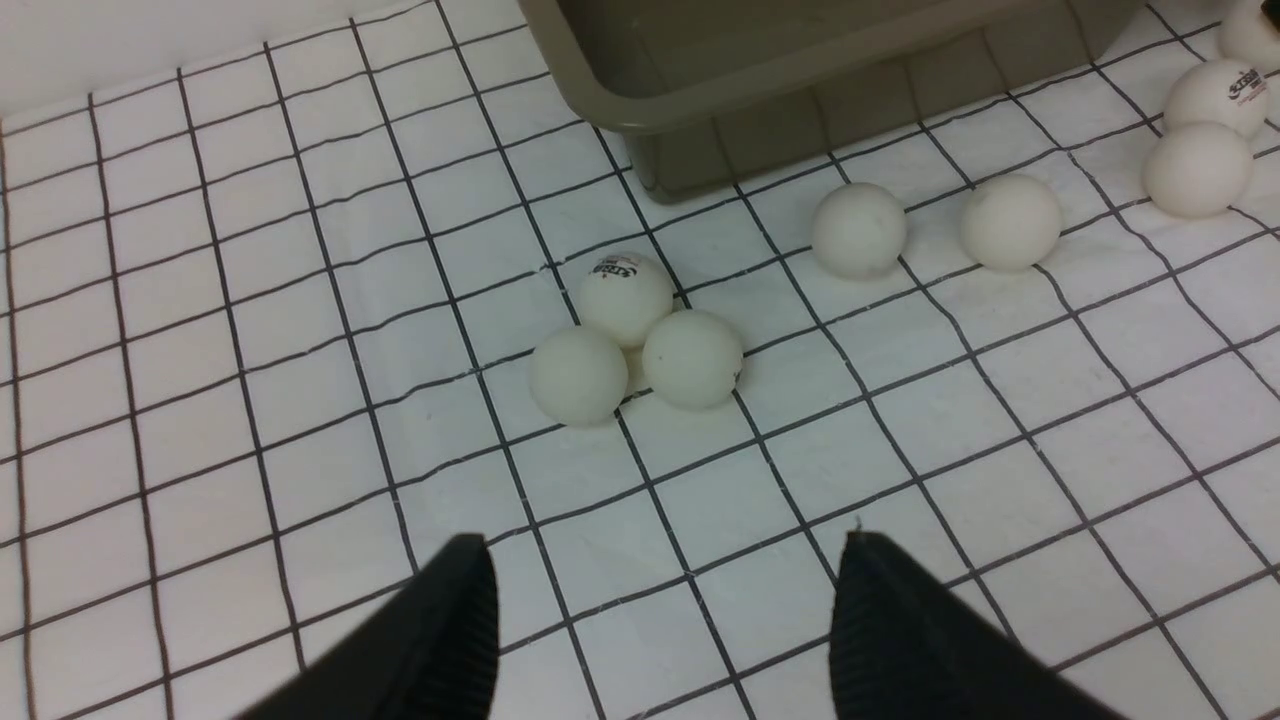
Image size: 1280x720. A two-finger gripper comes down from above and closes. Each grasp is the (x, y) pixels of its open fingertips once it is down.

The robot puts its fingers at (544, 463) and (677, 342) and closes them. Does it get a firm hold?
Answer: No

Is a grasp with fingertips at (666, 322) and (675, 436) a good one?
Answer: Yes

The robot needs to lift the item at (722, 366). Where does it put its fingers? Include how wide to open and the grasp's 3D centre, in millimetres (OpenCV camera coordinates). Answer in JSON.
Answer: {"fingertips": [[620, 377], [766, 374]], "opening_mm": 59, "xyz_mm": [20, 1, 367]}

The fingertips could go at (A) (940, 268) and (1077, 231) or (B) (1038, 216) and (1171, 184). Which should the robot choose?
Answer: A

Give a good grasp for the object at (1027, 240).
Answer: [[934, 213], [1075, 263]]

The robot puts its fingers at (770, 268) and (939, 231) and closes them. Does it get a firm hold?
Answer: Yes

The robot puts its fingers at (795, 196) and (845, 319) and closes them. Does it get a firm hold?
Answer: No

